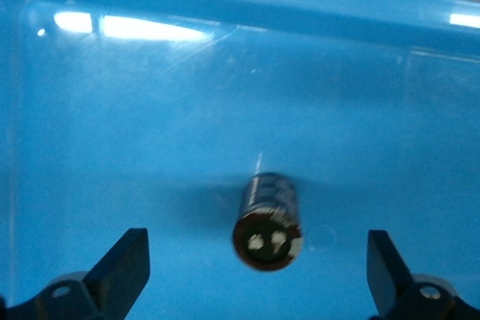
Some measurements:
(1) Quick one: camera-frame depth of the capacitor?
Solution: 6 in
